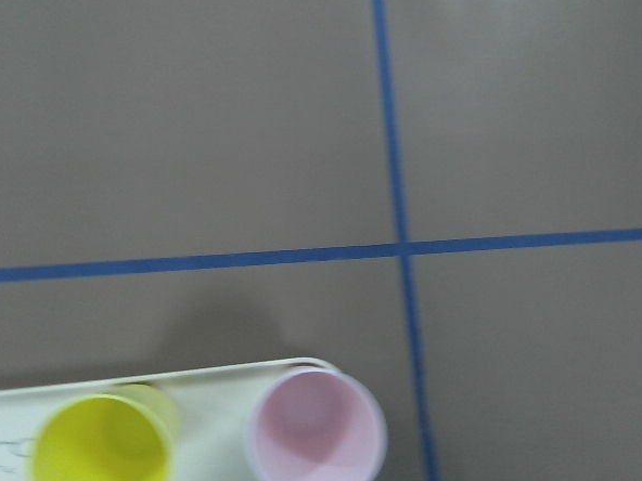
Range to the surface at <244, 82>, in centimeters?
39
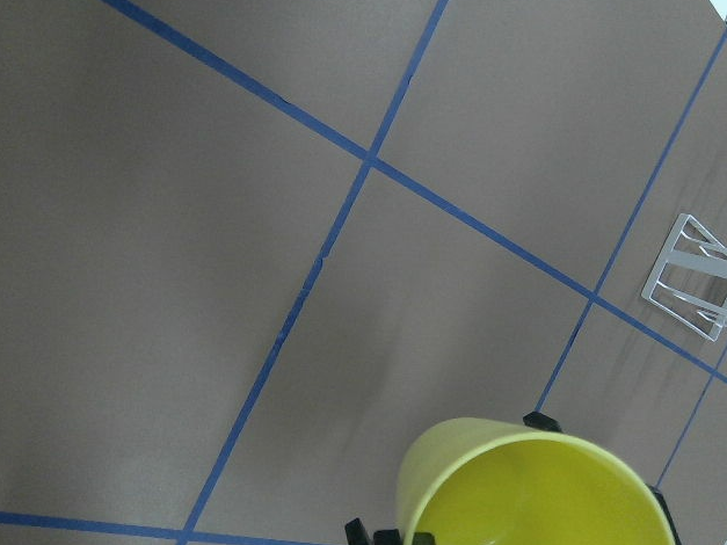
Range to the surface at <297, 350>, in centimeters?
52
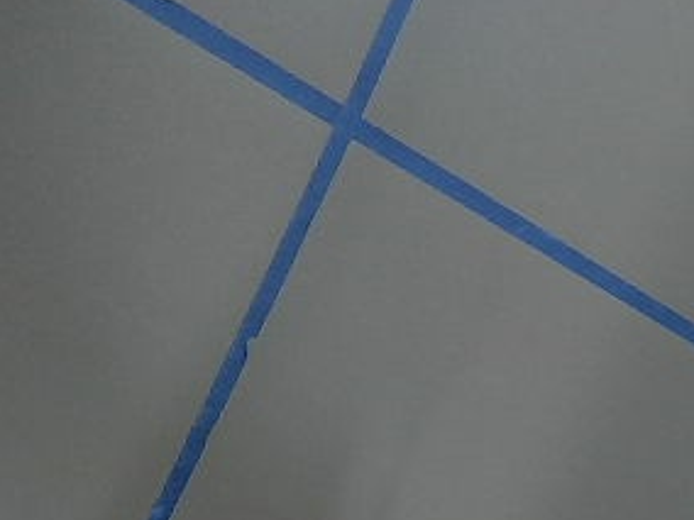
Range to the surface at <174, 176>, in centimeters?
46
